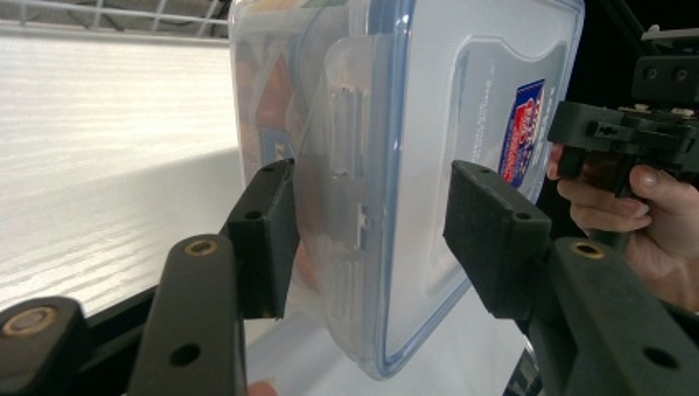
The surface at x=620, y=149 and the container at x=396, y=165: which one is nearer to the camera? container at x=396, y=165
